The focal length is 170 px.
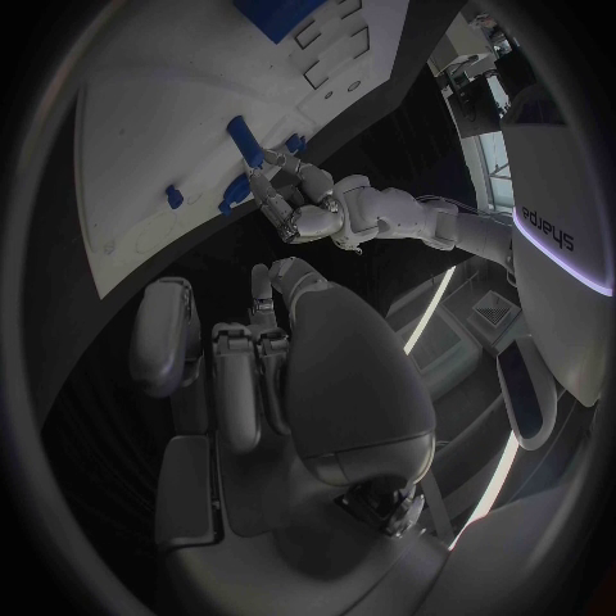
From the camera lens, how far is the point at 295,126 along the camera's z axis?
20.4cm

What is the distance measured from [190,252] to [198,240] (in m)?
0.03

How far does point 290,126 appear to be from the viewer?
7.69 inches

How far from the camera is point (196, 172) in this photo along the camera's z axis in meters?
0.13

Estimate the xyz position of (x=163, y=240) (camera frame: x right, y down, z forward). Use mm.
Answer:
(-195, -75, 187)

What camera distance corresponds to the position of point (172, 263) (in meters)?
0.30

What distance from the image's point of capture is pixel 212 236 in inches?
15.52

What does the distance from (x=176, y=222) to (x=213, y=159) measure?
0.330 feet

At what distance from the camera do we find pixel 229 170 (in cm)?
18.3

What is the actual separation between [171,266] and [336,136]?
52.4cm

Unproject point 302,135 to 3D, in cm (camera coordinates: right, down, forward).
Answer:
(-0.3, -24.2, 24.7)

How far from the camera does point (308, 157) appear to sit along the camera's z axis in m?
0.43

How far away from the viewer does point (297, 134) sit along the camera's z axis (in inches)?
8.83

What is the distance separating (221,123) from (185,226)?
170 mm

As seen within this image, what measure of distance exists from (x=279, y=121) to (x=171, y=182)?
0.15 m

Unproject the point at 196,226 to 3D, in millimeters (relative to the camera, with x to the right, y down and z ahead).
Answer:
(-186, -113, 255)

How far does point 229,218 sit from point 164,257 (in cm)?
20.1

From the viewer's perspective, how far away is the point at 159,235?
168mm
